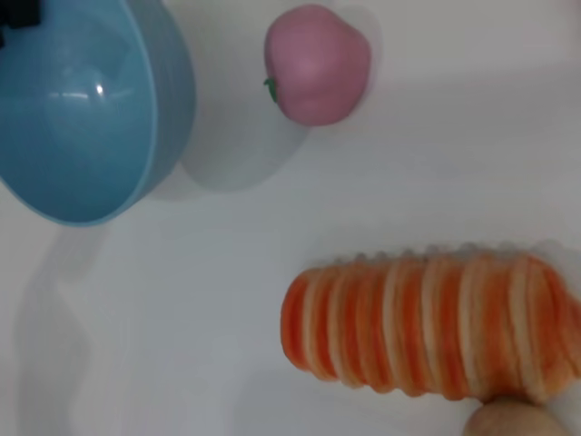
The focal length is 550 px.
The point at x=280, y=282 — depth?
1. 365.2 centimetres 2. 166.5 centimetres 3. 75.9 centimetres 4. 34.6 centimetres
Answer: 4
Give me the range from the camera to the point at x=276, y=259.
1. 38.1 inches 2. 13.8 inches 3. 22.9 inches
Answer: 2
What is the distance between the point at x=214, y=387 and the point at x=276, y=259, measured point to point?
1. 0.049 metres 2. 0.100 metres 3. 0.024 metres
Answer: 2
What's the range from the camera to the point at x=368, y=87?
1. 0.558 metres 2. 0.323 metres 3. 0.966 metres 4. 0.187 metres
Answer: 2
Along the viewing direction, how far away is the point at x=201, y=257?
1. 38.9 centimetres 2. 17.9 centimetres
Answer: 1
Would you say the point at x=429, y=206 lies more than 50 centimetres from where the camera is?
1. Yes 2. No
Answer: 2
